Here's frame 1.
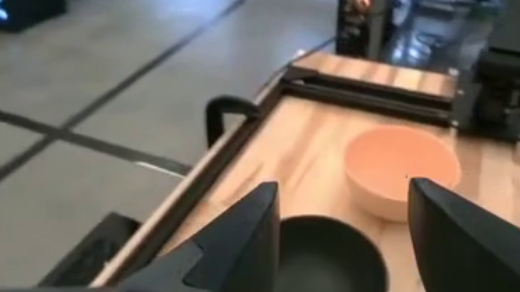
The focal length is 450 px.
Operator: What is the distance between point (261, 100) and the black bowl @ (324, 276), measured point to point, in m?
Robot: roughly 0.38 m
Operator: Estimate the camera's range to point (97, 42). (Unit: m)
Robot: Roughly 3.26 m.
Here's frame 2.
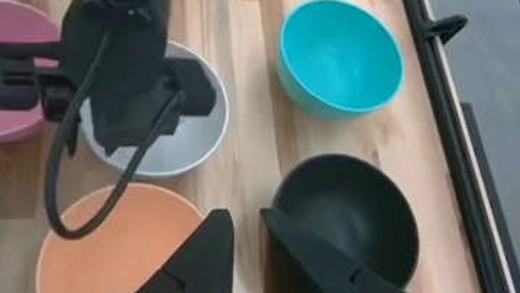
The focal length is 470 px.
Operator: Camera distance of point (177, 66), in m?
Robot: Somewhere near 0.40 m.
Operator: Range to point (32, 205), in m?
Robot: It's roughly 0.44 m from the lens.
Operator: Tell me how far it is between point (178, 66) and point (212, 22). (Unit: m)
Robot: I'd say 0.22 m.
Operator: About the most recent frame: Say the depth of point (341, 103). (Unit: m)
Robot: 0.59 m, roughly.
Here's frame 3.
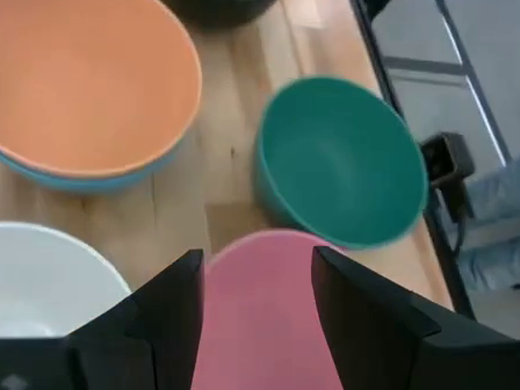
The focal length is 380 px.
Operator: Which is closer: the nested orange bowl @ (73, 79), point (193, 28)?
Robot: The nested orange bowl @ (73, 79) is nearer.
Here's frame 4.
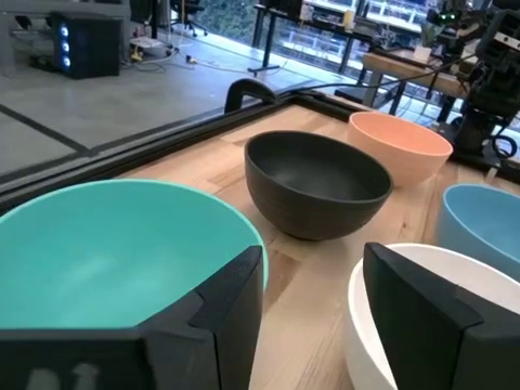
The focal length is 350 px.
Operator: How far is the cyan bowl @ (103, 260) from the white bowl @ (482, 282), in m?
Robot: Around 0.27 m.
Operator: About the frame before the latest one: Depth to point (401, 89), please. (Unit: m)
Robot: It's roughly 1.83 m from the lens.
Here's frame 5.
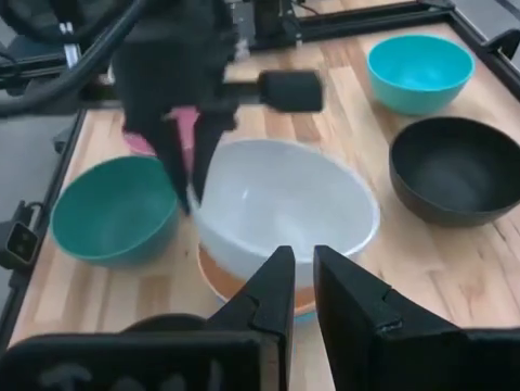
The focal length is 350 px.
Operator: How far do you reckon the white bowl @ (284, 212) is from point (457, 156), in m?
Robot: ~0.27 m
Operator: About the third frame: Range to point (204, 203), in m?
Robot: That's 0.32 m.
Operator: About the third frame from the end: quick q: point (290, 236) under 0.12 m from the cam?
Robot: no
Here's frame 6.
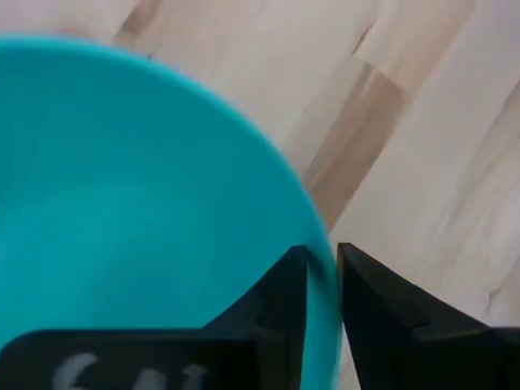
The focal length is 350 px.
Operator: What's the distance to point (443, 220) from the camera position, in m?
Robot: 0.18 m, roughly.
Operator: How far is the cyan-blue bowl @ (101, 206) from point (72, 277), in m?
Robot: My estimate is 0.03 m.
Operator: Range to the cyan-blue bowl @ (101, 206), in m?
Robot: It's roughly 0.15 m from the lens.
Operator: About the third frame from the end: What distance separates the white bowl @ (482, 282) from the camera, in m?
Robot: About 0.24 m.
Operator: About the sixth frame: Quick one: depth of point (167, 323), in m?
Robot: Depth: 0.15 m.
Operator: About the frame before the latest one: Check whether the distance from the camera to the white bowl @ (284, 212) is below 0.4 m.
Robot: yes
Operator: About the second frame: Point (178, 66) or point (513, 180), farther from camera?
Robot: Point (513, 180) sits farther back.
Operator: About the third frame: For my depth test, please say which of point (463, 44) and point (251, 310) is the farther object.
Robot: Point (463, 44) is farther.
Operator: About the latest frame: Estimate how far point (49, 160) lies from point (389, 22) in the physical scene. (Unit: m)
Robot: Best guess: 0.16 m.
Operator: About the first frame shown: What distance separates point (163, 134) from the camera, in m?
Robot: 2.30 m or so.
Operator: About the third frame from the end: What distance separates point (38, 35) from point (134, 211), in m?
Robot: That's roughly 4.13 m.
